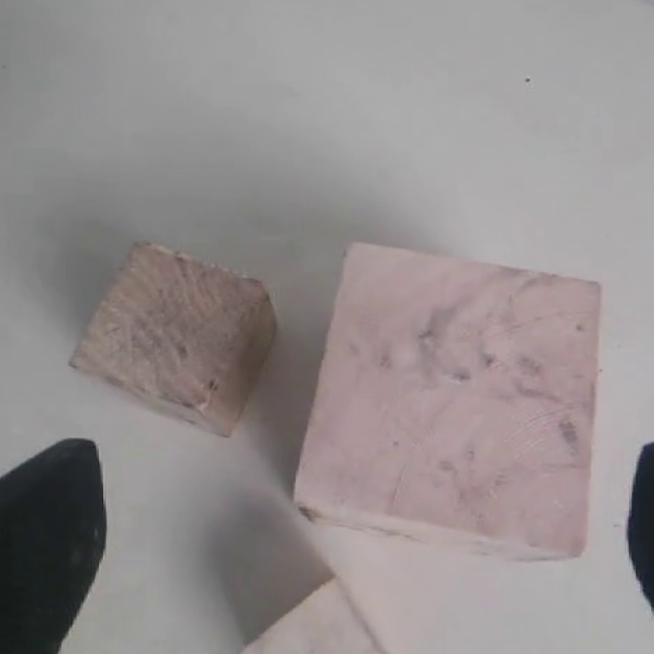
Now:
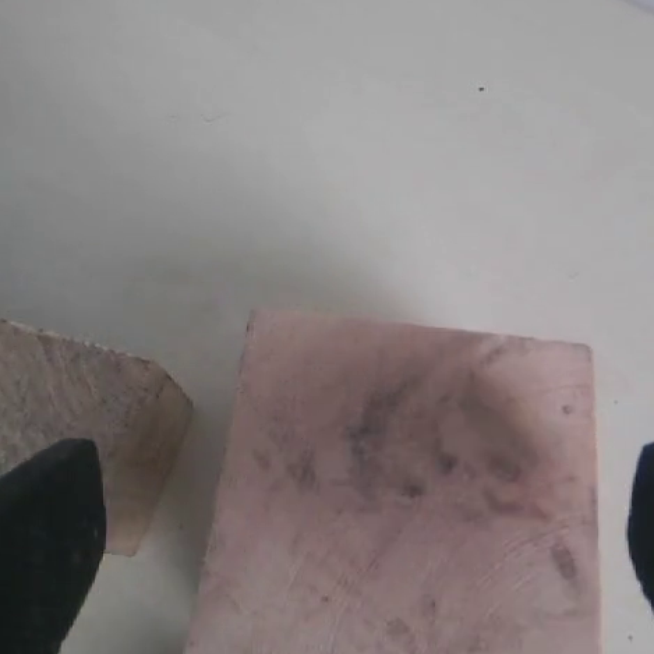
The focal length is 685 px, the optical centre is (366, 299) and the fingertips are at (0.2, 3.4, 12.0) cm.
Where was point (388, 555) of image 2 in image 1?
[441, 418]
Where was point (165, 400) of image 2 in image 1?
[263, 316]
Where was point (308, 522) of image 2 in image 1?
[386, 392]
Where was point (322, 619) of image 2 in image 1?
[394, 456]
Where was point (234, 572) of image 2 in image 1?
[332, 421]
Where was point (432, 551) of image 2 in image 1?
[474, 418]
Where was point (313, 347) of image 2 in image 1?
[393, 271]
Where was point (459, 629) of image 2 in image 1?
[489, 469]
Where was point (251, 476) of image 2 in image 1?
[345, 358]
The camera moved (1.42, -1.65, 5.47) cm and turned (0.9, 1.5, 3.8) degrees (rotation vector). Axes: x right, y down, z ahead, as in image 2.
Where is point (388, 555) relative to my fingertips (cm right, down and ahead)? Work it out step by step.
In image 1: (441, 418)
Lens distortion: small
Corrected for the turn = (441, 418) rotated by (-0.9, -1.5, -3.8) degrees = (431, 424)
Shift in y = 424 - 555 = -131 px
Pixels from centre = 424 - 299 = 125 px
Depth = (focal length × move down - pixels from centre × move ahead) / shift = (685 × (-1.65) - 125 × 5.47) / (-131) = (-1130.25 - 683.75) / (-131) = -1814 / (-131) = 13.8 cm
Right of the camera = (x - centre x) × depth / focal length = (388 - 366) × 13.8 / 685 = 0.4 cm
Down from the camera = (y - centre y) × depth / focal length = (555 - 299) × 13.8 / 685 = 5.2 cm
From the fingertips = (right, down, depth) - fingertips = (0.4, 5.2, 13.8) - (0.2, 3.4, 12.0) = (0.2, 1.8, 1.8) cm
Would the fingertips close on that exact spot? no
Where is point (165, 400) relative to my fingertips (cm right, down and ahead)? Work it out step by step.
In image 1: (263, 316)
Lens distortion: small
Corrected for the turn = (263, 316) rotated by (-0.9, -1.5, -3.8) degrees = (246, 334)
Shift in x = 246 - 165 = 81 px
Pixels from centre = 246 - 366 = -120 px
Depth = (focal length × move right - pixels from centre × move ahead) / shift = (685 × 1.42 - (-120) × 5.47) / 81 = (972.7 - (-656.4)) / 81 = 1629.1 / 81 = 20.1 cm
Right of the camera = (x - centre x) × depth / focal length = (165 - 366) × 20.1 / 685 = -5.9 cm
Down from the camera = (y - centre y) × depth / focal length = (400 - 299) × 20.1 / 685 = 3.0 cm
From the fingertips = (right, down, depth) - fingertips = (-5.9, 3.0, 20.1) - (0.2, 3.4, 12.0) = (-6.1, -0.4, 8.1) cm
Would the fingertips close on that exact spot? no
